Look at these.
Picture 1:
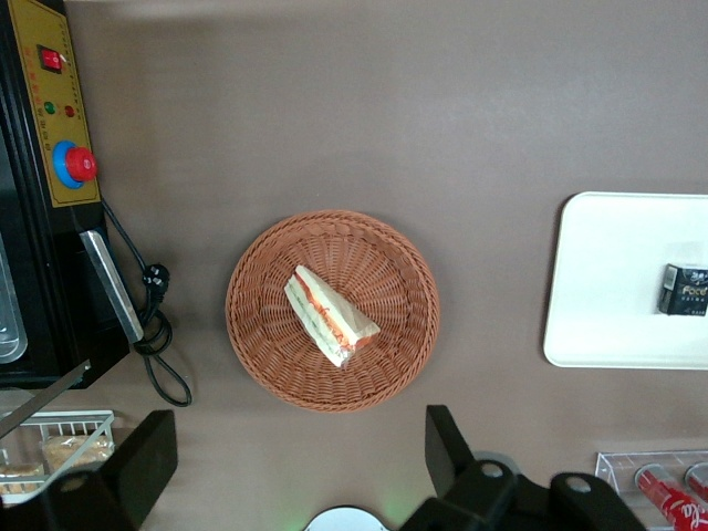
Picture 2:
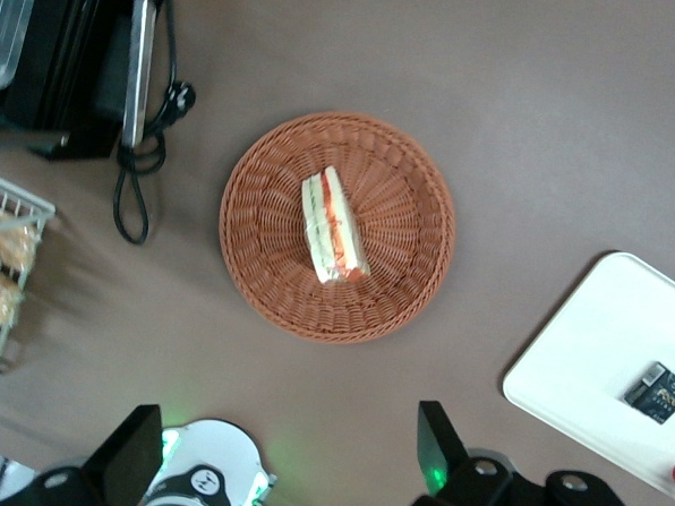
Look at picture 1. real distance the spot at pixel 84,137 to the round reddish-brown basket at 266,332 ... 35.5 centimeters.
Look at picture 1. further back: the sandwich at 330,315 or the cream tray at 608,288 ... The cream tray.
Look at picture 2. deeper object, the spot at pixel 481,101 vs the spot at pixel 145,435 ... The spot at pixel 481,101.
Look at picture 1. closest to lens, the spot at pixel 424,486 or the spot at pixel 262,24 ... The spot at pixel 262,24.
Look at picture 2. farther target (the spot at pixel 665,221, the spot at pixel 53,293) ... The spot at pixel 53,293.
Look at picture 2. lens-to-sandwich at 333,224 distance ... 50.8 centimeters.
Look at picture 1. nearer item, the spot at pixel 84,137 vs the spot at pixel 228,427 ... The spot at pixel 84,137.
